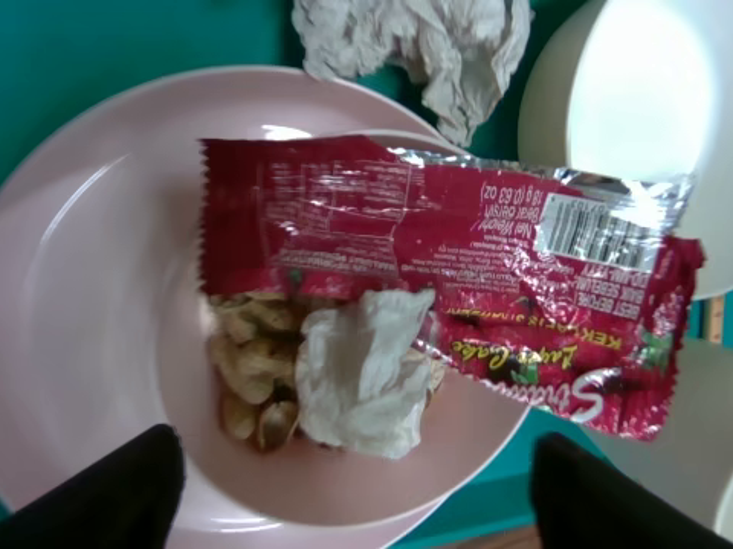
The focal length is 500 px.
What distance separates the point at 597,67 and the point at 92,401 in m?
0.22

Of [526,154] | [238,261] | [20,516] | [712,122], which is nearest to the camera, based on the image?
[20,516]

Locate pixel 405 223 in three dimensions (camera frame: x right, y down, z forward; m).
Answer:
(0.010, -0.013, 0.124)

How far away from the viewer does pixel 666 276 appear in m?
0.14

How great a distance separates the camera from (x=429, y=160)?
0.401 feet

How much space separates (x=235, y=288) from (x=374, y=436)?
0.07 m

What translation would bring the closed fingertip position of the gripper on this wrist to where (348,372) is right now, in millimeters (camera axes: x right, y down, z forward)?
(-2, -9, 30)

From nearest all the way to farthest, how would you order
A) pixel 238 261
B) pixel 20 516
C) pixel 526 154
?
pixel 20 516 < pixel 238 261 < pixel 526 154

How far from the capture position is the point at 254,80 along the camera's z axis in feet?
0.47

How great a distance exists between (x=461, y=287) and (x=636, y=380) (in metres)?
0.06

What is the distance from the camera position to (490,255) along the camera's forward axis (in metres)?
0.14

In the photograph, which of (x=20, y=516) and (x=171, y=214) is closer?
(x=20, y=516)

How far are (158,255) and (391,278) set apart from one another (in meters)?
0.08

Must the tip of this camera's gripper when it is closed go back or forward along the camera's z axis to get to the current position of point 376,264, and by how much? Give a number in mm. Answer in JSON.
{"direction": "forward", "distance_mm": 25}

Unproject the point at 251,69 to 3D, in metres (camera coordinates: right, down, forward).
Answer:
(-0.033, -0.058, 0.140)

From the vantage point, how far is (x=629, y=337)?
13.9 cm

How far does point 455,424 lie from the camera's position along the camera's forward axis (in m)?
0.17

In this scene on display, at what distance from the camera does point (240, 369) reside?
0.15 meters

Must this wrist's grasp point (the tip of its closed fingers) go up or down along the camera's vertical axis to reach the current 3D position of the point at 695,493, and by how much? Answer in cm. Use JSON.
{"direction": "down", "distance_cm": 3.4}

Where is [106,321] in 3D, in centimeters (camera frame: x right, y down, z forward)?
(-8.4, 1.5, 15.8)

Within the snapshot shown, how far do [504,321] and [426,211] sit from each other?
0.128 ft

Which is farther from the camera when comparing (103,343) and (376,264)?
(103,343)

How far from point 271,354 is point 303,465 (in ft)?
0.14

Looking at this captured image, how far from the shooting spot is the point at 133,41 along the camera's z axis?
0.15 metres

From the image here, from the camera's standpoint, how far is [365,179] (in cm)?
11.7

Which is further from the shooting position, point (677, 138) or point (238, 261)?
point (677, 138)

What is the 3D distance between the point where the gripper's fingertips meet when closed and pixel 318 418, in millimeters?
49
